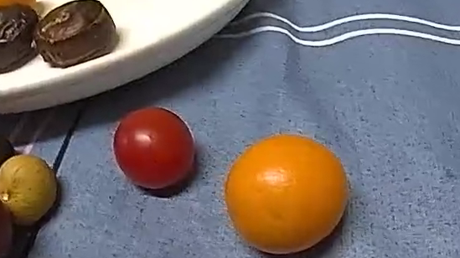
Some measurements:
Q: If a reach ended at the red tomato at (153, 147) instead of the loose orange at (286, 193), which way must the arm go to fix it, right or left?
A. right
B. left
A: A
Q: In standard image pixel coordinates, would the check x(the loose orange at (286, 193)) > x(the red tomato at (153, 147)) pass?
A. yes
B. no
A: A
